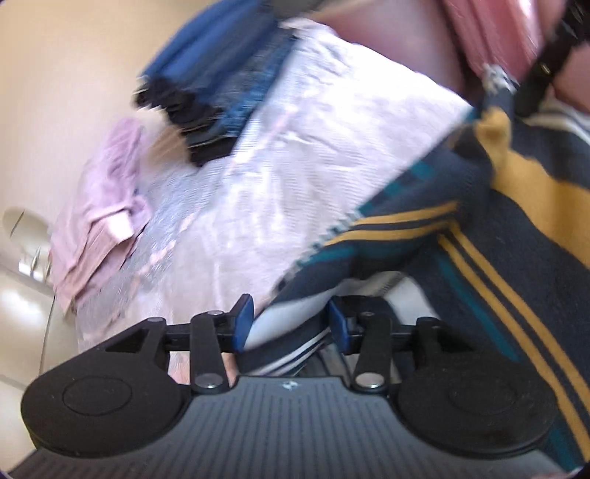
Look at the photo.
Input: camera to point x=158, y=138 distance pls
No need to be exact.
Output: roughly 71 centimeters
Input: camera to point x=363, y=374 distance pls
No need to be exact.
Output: roughly 6 centimeters
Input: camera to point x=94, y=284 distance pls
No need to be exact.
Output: roughly 78 centimeters
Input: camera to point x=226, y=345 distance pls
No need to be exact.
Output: roughly 9 centimeters
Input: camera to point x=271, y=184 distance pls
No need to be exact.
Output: roughly 31 centimeters
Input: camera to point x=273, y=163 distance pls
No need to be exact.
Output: roughly 33 centimeters
